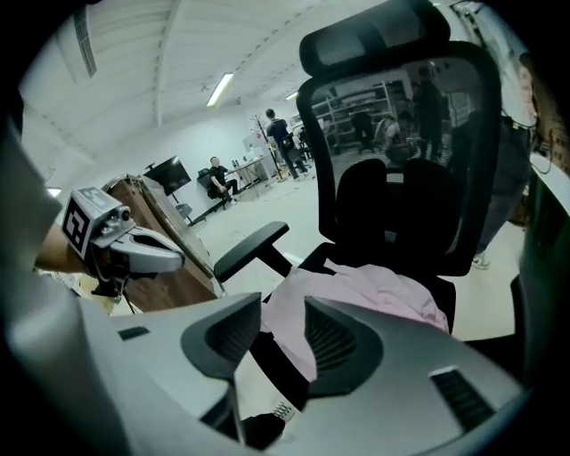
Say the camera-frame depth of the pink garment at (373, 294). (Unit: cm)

26.3 centimeters.

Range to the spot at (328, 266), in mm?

410 millimeters.

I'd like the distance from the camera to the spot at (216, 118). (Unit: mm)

2965 millimeters.

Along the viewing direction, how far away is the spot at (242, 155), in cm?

382.4 centimeters.

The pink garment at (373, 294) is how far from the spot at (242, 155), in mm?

4585 millimeters.

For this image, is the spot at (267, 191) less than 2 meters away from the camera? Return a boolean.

False

